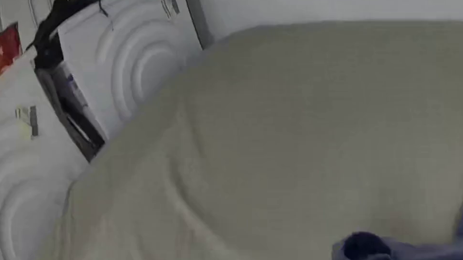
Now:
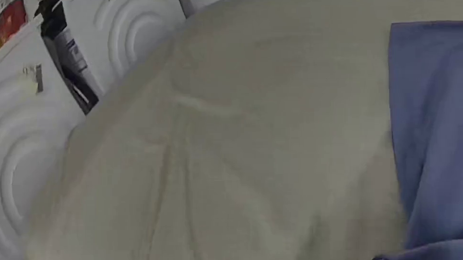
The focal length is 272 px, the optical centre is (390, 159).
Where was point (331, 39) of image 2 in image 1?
[365, 147]
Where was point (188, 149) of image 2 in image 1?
out of view
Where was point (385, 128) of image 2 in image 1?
out of view
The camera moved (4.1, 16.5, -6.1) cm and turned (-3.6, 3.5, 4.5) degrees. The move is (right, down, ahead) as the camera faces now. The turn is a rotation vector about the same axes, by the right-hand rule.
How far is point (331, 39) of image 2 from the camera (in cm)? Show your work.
Same point in image 1: (365, 147)
Lens distortion: too large to triangulate
Estimated depth ≈ 42.0 cm
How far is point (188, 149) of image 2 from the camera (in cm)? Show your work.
Same point in image 1: out of view, so can't triangulate
Estimated depth ≈ 26.8 cm
